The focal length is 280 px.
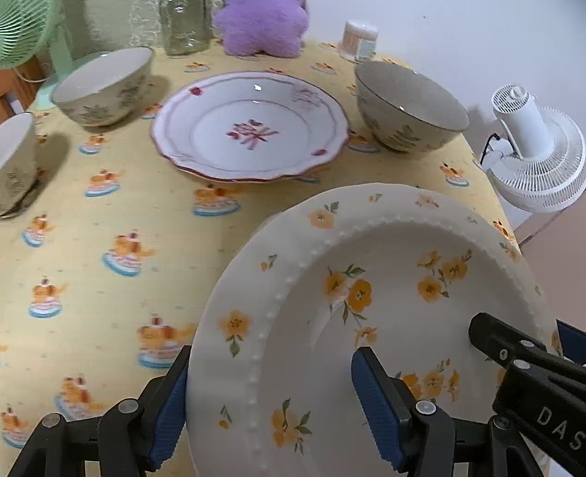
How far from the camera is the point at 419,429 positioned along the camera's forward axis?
62 mm

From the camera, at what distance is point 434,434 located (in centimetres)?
5.6

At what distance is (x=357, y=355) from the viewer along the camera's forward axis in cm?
10.6

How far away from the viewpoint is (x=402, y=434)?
0.199 feet

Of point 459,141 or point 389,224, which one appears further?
point 459,141

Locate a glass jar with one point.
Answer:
[184, 15]

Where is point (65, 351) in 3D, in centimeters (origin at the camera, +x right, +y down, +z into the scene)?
(-16.0, 7.4, 14.0)

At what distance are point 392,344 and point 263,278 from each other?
72 millimetres

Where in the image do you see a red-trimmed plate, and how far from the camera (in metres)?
[248,131], 0.258 metres

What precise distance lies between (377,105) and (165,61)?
1.113 ft

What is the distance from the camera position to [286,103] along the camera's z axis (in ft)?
0.919

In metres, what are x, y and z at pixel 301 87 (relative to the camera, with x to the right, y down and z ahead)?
(0.011, -0.162, 0.273)

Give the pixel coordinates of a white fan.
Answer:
(537, 156)

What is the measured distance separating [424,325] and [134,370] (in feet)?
0.570

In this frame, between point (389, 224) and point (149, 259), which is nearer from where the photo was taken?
point (389, 224)

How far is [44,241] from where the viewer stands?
18.0 cm

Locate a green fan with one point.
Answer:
(8, 18)

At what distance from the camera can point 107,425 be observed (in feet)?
0.173

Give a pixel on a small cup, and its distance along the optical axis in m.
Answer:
(359, 39), 0.364 m

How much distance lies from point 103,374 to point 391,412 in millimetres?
173

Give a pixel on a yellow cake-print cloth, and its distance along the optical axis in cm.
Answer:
(89,249), 18.2 cm

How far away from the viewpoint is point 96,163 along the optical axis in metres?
0.229

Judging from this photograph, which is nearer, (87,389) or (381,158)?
(87,389)
